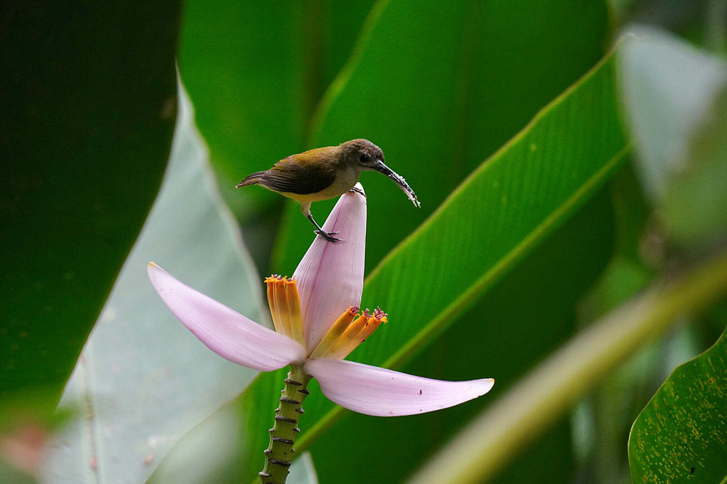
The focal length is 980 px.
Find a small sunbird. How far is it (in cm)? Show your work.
Pixel: (325, 175)
Endpoints: (236, 187), (402, 177)
Span in pixels = sqrt((402 - 236)^2 + (187 - 177)^2) = 166 px
Real span ≈ 12.1 cm
Depth = focal length * real span / span in pixels = 980 * 12.1 / 166 = 71.4 cm
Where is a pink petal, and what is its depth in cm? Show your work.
Pixel: (390, 389)
Endpoints: (305, 371), (489, 390)
Span in pixels = sqrt((489 - 305)^2 + (390 - 371)^2) = 185 px
Real span ≈ 12.9 cm
Depth = focal length * real span / span in pixels = 980 * 12.9 / 185 = 68.3 cm
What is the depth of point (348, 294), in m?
0.722
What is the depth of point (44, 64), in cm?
80.3
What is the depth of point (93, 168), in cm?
85.3
